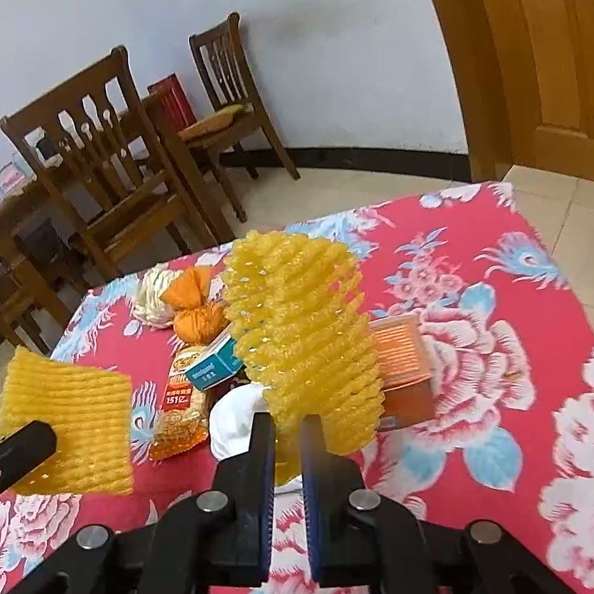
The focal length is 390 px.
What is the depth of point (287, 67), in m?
1.510
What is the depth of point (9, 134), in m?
0.739
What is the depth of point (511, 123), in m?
1.194
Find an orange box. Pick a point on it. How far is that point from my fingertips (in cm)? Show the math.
Where the fingertips would meet: pixel (289, 432), depth ≈ 12.9 cm
Orange box: pixel (403, 361), depth ≈ 20.4 cm
Forward = object depth - fingertip depth = 20.4 - 12.9 = 7.5 cm
Right of the fingertips ≈ 6.2 cm
Down from the fingertips ≈ -1.7 cm
Straight-line distance = √(forward² + right² + down²) = √(7.5² + 6.2² + (-1.7)²) = 9.9 cm
